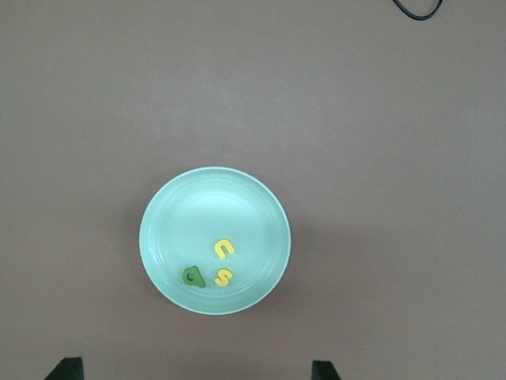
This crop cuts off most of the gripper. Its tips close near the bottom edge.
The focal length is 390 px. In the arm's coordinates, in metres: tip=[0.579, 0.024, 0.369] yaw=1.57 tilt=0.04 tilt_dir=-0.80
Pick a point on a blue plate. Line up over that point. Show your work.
Blue plate: pixel (214, 230)
Where the gripper would land: (224, 233)
Error right in the picture ≈ -0.013 m
Error up in the picture ≈ 0.005 m
Picture right, in the arm's axes = (cos(yaw), sin(yaw)) = (cos(1.57), sin(1.57)) = (0.001, 1.000)
Picture up, in the arm's axes = (-sin(yaw), cos(yaw)) = (-1.000, 0.001)
Move = error right × picture right + error up × picture up = -0.013 × (0.001, 1.000) + 0.005 × (-1.000, 0.001) = (-0.005, -0.013) m
New position = tip + move = (0.579, 0.024) + (-0.005, -0.013) = (0.574, 0.011) m
Length of the move = √((-0.005)² + (-0.013)²) = 0.014 m
Lined up to begin with (within 0.02 m)? 0.014 < 0.02, so yes
